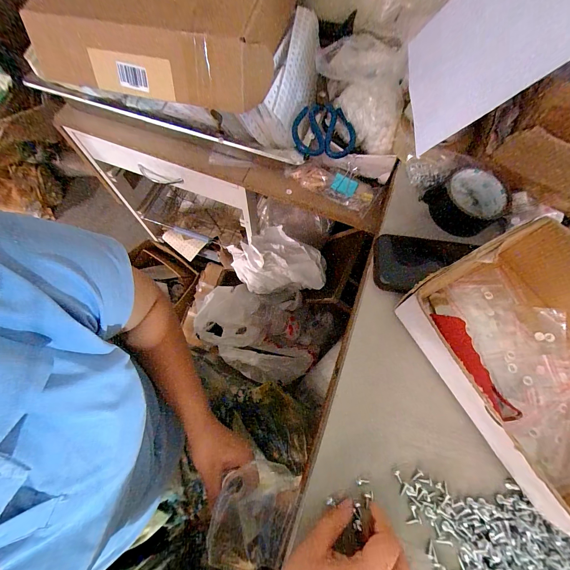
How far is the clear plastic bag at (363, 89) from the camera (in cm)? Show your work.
Endpoints: (368, 32), (368, 154)
Actual span ≈ 20.4 cm
Apparent span = 154 - 32 = 122 px
Focal length ≈ 280 px
Distance = focal length · actual span / apparent span = 280 · 20.4 / 122 = 46.8 cm
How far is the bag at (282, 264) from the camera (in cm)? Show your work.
Endpoints: (231, 263), (325, 263)
Actual span ≈ 24.1 cm
Apparent span = 325 - 231 = 94 px
Distance = focal length · actual span / apparent span = 280 · 24.1 / 94 = 71.8 cm
